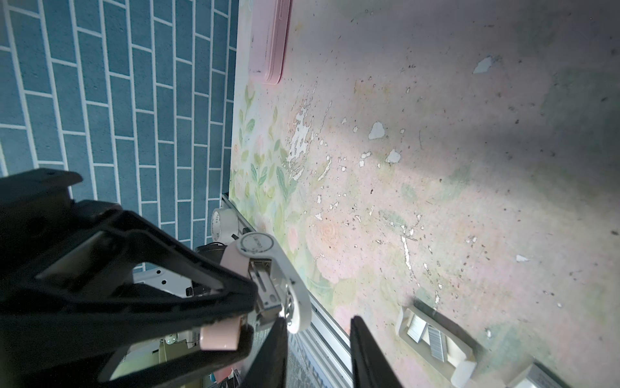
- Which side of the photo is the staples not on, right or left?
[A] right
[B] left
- B
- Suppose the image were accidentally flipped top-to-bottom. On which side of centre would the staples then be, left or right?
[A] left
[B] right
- B
